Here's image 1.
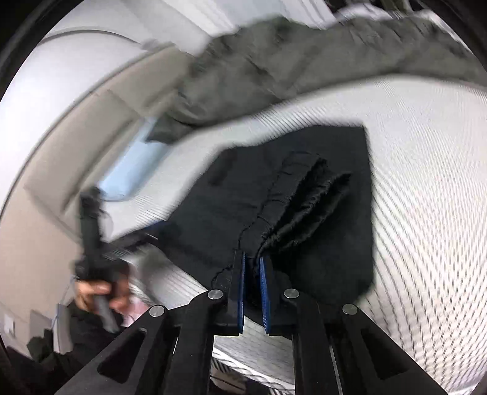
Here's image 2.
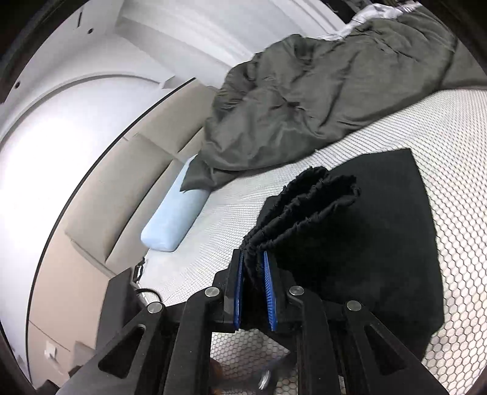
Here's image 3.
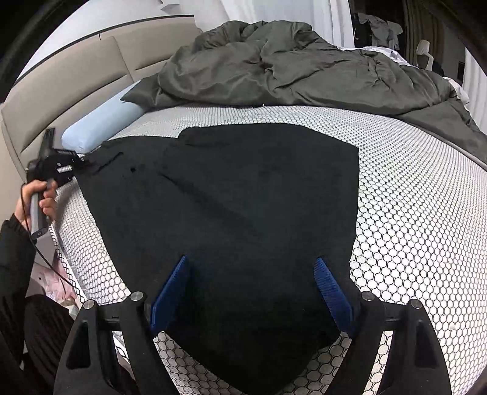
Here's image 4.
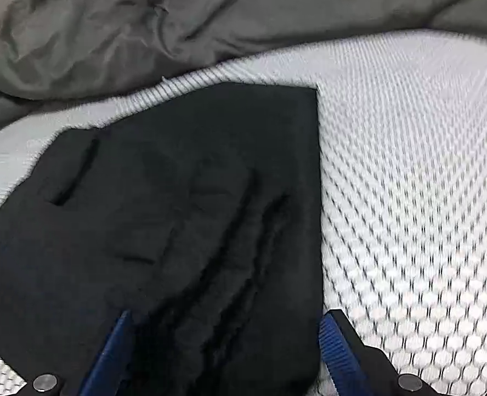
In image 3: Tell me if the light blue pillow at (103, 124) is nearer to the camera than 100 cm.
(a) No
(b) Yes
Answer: b
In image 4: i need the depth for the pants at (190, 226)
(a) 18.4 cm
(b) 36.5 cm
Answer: a
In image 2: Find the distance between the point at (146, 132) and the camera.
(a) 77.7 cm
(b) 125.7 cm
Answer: b
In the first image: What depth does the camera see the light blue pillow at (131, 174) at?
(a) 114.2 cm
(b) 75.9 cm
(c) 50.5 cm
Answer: b
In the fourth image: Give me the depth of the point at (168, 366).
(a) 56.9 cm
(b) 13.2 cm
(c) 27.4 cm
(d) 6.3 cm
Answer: b
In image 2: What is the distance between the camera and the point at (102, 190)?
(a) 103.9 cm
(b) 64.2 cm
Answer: a
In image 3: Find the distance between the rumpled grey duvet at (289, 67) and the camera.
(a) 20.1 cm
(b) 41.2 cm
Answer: b
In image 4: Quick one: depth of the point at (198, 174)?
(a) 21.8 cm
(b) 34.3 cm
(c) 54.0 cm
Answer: a
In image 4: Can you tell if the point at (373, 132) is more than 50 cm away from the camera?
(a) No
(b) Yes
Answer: a
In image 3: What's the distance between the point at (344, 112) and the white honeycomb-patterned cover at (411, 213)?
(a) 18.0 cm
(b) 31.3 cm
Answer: b
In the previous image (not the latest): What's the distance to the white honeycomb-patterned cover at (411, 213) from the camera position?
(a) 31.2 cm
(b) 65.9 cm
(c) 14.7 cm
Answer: c
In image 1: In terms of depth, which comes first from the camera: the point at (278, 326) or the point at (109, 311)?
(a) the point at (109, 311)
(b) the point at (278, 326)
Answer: b
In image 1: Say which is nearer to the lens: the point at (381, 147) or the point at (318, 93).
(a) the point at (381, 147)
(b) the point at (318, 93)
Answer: a
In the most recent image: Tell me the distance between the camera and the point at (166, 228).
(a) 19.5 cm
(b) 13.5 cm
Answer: a
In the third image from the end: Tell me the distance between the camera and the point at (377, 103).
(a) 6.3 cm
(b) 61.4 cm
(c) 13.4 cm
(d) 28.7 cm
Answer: d
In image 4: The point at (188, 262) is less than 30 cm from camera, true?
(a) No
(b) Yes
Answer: b
